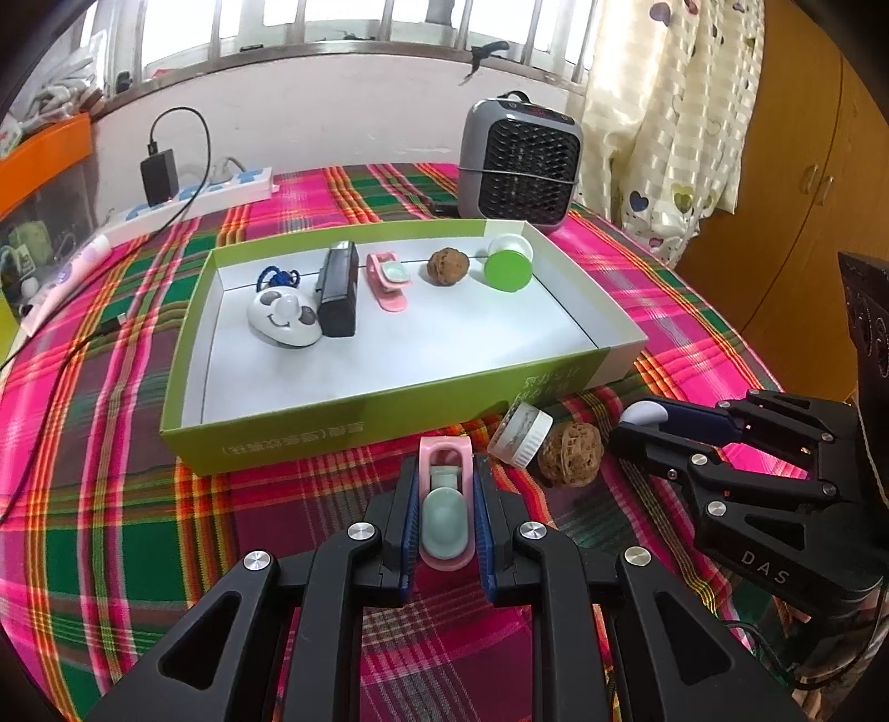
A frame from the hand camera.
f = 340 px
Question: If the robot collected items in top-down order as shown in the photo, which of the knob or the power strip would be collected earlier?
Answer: the power strip

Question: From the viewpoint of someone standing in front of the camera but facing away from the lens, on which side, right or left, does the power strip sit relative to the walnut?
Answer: left

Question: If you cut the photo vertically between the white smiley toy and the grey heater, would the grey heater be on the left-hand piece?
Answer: no

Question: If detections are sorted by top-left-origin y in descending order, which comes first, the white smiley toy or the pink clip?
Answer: the pink clip

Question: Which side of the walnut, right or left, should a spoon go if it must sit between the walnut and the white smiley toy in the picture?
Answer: left

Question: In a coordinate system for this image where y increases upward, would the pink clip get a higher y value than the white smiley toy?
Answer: no

